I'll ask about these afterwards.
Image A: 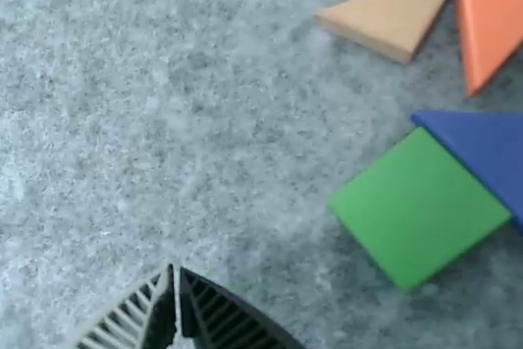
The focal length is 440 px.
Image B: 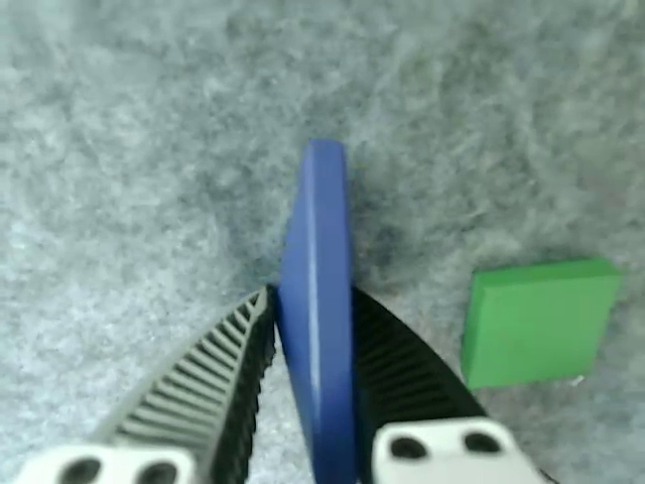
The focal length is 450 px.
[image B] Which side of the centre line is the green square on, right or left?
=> Right
